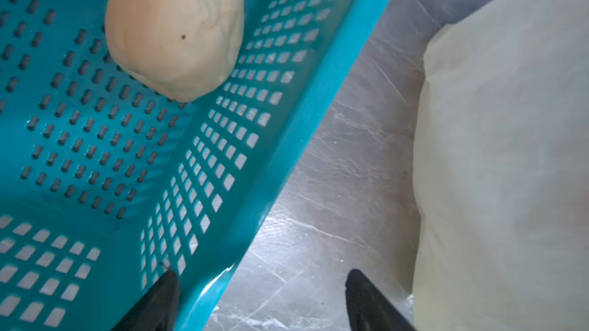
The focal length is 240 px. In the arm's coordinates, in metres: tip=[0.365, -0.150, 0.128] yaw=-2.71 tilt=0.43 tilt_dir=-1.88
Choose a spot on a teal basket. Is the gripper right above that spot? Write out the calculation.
Teal basket: at (100, 184)
Where the gripper would land: (226, 192)
Offset right in the picture ≈ -0.090 m
Offset up in the picture ≈ 0.016 m
Picture right, in the arm's axes = (cos(yaw), sin(yaw)) = (cos(-2.71), sin(-2.71)) = (-0.908, -0.418)
Picture up, in the arm's axes = (-sin(yaw), cos(yaw)) = (0.418, -0.908)
Move = offset right × picture right + offset up × picture up = -0.090 × (-0.908, -0.418) + 0.016 × (0.418, -0.908) = (0.088, 0.023) m
New position = tip + move = (0.365, -0.150) + (0.088, 0.023) = (0.453, -0.127) m
Distance to move = √(0.088² + 0.023²) = 0.091 m
Lined up (within 0.02 m)? 0.091 ≥ 0.02, so no
